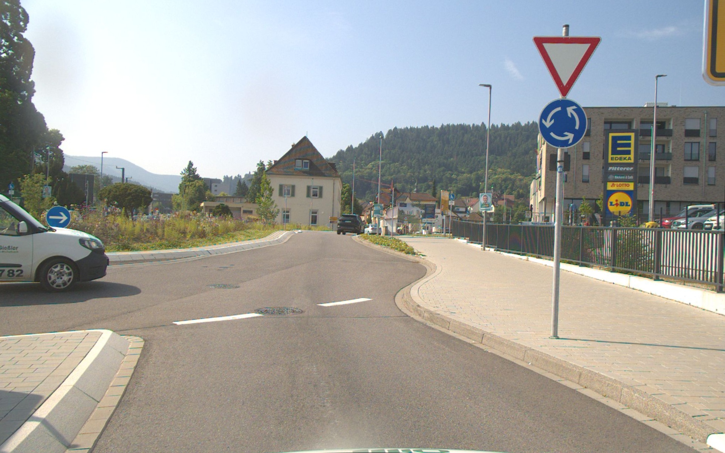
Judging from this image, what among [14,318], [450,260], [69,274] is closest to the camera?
[14,318]

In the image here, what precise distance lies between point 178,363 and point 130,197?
2319 centimetres

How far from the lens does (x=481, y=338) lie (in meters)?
7.89

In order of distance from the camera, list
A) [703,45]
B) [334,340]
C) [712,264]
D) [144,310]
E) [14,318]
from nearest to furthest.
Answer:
[703,45]
[334,340]
[14,318]
[144,310]
[712,264]

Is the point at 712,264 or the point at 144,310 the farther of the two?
the point at 712,264

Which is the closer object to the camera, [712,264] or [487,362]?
[487,362]

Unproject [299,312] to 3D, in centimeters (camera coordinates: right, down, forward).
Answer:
(-112, 137, 981)

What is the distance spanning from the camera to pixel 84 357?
5.80 m

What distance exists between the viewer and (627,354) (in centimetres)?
653

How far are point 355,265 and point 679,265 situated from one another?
9325 mm

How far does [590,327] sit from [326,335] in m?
3.50

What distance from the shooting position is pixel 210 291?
11849 mm

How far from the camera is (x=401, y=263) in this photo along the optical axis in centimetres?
2046

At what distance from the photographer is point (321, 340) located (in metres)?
7.38

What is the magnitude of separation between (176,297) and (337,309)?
3020mm

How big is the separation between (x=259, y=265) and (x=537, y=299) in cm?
858

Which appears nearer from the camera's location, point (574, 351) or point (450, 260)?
point (574, 351)

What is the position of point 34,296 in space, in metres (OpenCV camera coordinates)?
(-5.70, 1.20, 10.43)

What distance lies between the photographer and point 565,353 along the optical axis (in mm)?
7099

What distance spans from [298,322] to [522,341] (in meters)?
3.14

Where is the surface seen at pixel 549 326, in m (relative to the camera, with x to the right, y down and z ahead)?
(2.43, 1.32, 8.17)

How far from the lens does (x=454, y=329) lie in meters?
8.57

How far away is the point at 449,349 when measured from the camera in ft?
23.3
